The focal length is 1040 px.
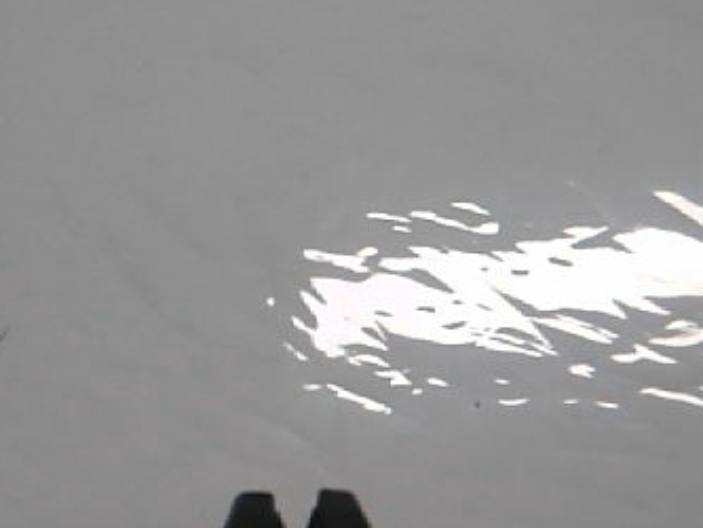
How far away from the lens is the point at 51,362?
191mm

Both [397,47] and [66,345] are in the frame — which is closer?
[66,345]

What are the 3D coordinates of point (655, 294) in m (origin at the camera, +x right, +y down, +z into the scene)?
(0.058, 0.006, 0.205)

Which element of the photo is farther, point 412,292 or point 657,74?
point 657,74

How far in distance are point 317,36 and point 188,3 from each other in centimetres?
3.0

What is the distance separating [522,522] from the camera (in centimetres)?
18.2

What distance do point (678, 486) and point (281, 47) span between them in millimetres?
120

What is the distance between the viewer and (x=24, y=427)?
7.29 inches

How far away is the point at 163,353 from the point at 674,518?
95 mm

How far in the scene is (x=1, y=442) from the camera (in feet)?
0.60

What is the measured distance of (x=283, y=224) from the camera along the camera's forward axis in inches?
8.18

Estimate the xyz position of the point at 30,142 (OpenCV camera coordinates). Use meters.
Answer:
(-0.066, -0.025, 0.213)

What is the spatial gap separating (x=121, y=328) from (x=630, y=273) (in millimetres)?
99

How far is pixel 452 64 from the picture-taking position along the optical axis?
0.23 metres

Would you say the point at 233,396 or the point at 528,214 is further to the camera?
the point at 528,214

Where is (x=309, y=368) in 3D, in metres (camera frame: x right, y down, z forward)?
(-0.008, 0.020, 0.194)

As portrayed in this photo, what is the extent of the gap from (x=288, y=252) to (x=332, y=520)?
4.10 inches

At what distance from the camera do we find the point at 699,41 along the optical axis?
234 millimetres

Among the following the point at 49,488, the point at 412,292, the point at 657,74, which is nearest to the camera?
the point at 49,488

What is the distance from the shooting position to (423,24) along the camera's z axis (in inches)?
9.14

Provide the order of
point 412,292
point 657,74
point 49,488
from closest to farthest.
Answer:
point 49,488, point 412,292, point 657,74

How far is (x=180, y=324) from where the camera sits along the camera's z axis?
19.7 cm

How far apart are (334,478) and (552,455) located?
1.54 inches
